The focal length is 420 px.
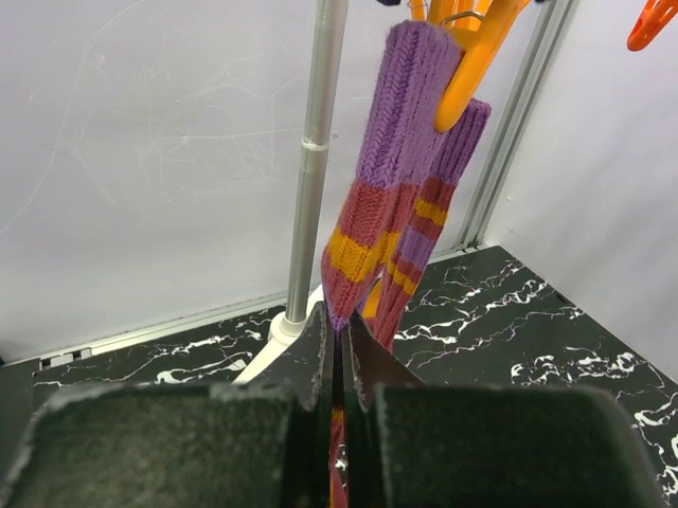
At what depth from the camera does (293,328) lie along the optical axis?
0.473m

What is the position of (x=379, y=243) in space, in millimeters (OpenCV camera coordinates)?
(10, -4, 119)

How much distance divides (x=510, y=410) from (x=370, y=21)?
498 millimetres

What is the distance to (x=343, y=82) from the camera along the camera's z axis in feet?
1.563

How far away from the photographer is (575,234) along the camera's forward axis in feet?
2.029

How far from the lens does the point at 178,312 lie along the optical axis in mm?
554

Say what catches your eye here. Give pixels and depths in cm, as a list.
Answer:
- purple striped sock (397,159): 10.5 cm

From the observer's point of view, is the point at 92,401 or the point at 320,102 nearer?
the point at 92,401

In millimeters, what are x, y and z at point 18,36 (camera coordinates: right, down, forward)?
(-256, -176, 325)

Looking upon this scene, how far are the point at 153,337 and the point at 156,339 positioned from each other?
0.019 meters

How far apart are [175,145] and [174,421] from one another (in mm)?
450

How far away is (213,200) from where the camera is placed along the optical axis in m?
0.487

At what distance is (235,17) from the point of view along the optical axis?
0.388m

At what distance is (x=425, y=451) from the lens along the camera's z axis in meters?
0.034

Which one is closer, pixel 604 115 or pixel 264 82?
pixel 264 82

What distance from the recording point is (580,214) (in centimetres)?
60.7

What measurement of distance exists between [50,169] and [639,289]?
71.1cm

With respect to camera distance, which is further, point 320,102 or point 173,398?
point 320,102
